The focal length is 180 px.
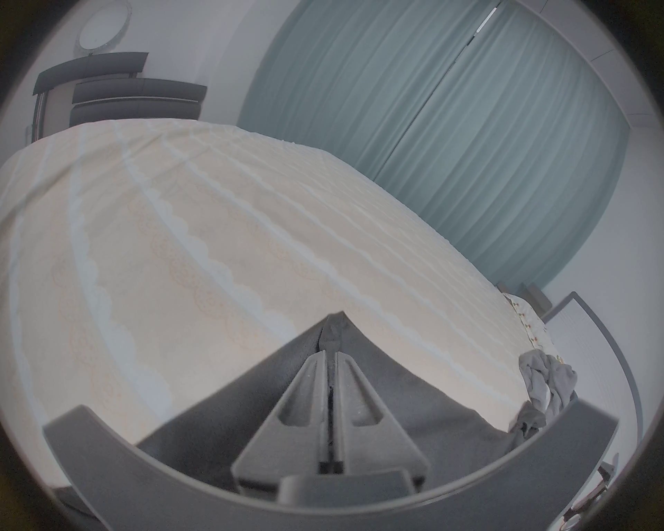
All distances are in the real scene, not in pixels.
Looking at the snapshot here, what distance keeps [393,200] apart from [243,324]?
0.900 metres

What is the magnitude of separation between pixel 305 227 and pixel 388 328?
142 mm

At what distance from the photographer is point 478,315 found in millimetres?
318

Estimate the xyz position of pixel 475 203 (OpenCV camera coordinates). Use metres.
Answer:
(0.994, -0.429, 0.995)

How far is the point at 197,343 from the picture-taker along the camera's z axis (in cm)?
7.5

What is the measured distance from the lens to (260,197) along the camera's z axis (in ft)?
0.673

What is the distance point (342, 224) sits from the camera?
267 millimetres

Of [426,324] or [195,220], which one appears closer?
[195,220]

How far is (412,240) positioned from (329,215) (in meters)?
0.263

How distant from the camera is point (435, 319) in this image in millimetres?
210

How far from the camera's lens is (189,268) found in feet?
0.327

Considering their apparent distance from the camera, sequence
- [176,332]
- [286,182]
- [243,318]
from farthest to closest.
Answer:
1. [286,182]
2. [243,318]
3. [176,332]

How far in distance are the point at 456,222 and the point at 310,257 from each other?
4.384 feet

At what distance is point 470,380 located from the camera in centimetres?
15.6

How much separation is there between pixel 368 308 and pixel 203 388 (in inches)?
5.43

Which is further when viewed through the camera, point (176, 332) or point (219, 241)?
point (219, 241)

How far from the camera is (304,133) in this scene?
127.6 centimetres

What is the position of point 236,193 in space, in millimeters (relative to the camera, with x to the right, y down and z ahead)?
(-111, -85, 187)

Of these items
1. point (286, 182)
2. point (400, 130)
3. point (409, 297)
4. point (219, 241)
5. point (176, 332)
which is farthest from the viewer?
point (400, 130)

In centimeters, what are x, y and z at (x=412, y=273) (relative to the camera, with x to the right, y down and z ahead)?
(13.1, 1.3, 27.3)

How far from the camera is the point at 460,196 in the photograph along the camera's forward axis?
1.021 metres

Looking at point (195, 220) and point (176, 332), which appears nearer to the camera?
point (176, 332)
